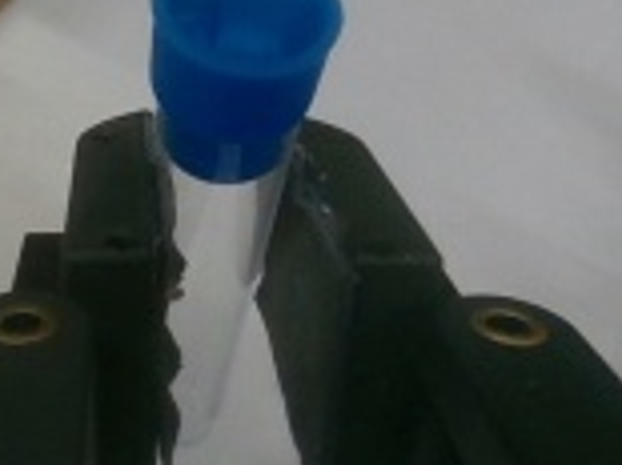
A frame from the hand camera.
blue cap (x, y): (246, 58)
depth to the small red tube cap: small red tube cap not found
